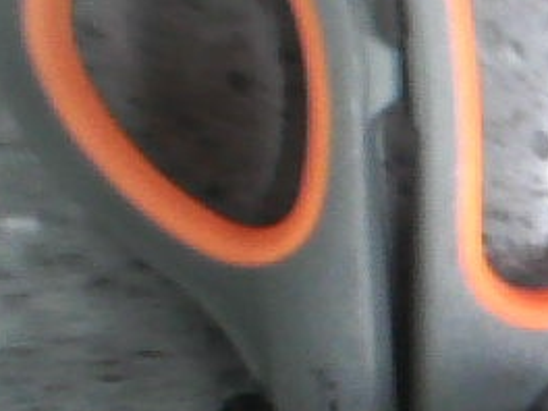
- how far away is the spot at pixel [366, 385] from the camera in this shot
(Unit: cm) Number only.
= 10.8
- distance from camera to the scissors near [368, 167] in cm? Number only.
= 10.8
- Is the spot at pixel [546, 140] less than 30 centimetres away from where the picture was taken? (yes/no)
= Yes
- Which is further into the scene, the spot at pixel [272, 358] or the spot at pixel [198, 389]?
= spot at pixel [198, 389]
